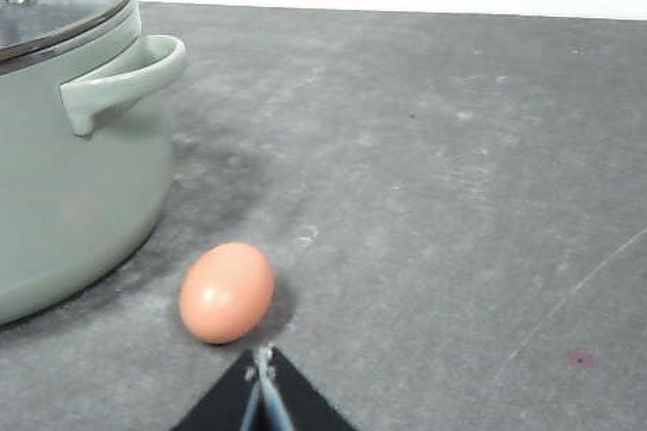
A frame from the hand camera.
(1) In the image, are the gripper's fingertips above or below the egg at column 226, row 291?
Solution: below
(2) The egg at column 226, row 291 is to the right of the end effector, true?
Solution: no
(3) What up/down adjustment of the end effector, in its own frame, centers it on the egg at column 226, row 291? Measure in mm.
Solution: down by 54 millimeters
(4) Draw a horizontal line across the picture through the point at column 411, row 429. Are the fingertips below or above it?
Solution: above
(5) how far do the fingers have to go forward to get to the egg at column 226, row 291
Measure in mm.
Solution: around 149 millimeters
